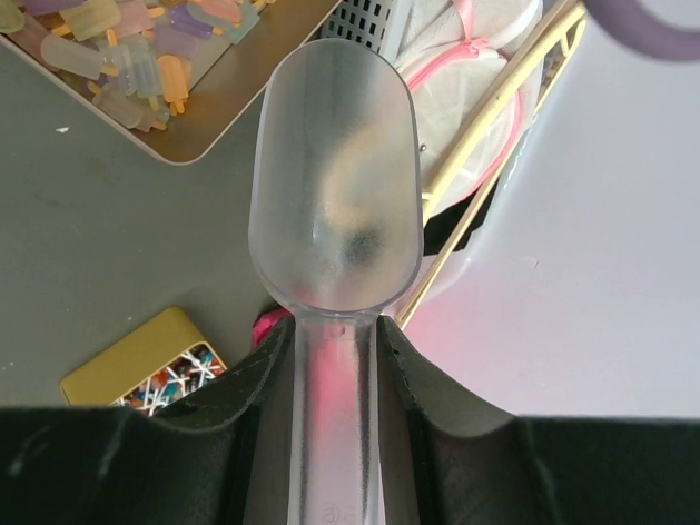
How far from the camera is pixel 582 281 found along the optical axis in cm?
45.9

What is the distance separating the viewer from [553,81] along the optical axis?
39.0 cm

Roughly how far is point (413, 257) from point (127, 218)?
25.5 cm

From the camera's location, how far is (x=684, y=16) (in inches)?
13.71

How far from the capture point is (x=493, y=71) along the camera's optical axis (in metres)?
0.327

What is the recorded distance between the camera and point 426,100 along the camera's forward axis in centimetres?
30.8

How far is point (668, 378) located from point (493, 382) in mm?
201

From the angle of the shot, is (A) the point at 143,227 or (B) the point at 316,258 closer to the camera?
(B) the point at 316,258

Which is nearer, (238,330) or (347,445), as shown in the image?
(347,445)

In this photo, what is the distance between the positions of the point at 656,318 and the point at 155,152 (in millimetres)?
452

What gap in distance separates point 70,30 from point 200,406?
0.233 m

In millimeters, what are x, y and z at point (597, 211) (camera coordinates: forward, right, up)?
(432, 246, 50)

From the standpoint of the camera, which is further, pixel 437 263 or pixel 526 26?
pixel 437 263

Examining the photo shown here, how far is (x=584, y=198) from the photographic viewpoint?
1.434 ft

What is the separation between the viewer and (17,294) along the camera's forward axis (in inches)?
11.31

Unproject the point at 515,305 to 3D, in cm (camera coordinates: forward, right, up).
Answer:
(52.4, 20.0, -5.2)

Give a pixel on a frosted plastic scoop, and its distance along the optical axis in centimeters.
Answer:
(333, 185), 12.8 centimeters

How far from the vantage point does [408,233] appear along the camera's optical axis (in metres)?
0.133
